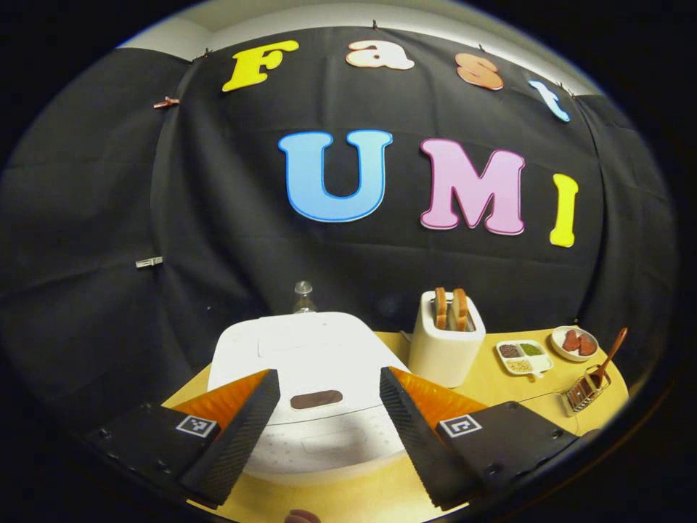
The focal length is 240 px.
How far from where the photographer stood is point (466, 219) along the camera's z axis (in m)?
0.601

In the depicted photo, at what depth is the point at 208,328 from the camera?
0.776m

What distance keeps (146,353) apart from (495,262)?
127.3cm

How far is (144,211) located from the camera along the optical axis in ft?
1.859

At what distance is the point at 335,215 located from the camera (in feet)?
2.095

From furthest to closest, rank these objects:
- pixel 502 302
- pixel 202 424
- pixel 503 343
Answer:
pixel 502 302
pixel 503 343
pixel 202 424

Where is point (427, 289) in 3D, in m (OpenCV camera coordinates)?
(0.241, 0.095, 0.675)

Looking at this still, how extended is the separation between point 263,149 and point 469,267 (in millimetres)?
738

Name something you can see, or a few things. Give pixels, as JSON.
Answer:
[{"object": "white rice cooker", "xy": [310, 356]}]

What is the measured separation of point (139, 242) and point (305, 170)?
2.118ft

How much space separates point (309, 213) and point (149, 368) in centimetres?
90.5

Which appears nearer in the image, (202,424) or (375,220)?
(202,424)

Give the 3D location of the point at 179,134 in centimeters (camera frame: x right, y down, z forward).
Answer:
(-60.7, -54.8, 56.5)

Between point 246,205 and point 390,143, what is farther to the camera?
point 246,205

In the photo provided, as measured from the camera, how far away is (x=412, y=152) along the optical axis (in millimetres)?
573

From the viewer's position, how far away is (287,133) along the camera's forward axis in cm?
57.6

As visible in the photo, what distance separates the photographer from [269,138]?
0.582 meters

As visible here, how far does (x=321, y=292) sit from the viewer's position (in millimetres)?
706
